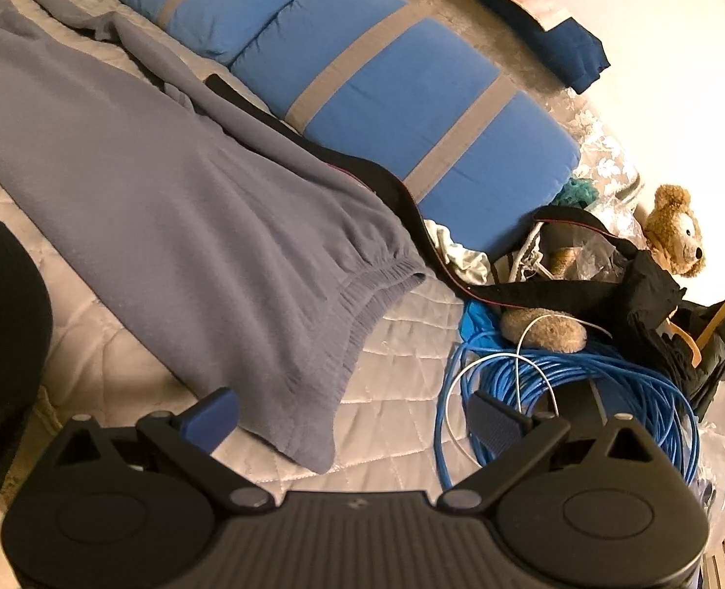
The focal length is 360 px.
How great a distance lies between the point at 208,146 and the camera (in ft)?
1.035

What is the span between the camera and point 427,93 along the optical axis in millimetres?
513

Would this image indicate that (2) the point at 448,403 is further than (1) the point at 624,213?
No

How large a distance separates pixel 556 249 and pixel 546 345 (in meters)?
0.190

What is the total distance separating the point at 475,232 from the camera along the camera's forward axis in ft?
1.844

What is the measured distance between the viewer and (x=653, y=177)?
2.092 feet

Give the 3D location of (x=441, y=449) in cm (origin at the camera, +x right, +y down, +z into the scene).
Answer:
(6.7, 13.0, 28.3)

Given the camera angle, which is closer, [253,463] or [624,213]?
[253,463]

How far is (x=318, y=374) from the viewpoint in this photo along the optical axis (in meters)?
0.224

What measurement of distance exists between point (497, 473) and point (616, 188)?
80.6 cm

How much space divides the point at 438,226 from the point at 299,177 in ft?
0.799

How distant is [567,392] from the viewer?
41.6cm

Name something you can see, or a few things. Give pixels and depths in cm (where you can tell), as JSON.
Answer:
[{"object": "quilted beige bedspread", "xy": [396, 366], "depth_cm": 31.8}, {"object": "elastic waistband", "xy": [357, 313], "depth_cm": 30.6}, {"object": "teddy bear", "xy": [674, 230]}, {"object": "blue cable coil", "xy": [577, 386]}]

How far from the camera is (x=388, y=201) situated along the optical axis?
53.2 cm

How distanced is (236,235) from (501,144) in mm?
466

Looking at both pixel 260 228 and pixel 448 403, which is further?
pixel 448 403

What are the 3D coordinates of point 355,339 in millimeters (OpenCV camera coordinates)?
(-6, 35, 287)

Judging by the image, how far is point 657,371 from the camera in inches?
13.65
